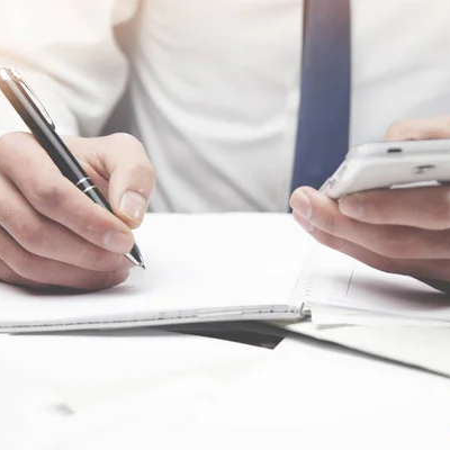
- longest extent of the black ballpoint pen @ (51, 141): 13.6 centimetres
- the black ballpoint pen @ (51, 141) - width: 1.0 centimetres
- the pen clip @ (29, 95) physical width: 0.4 centimetres
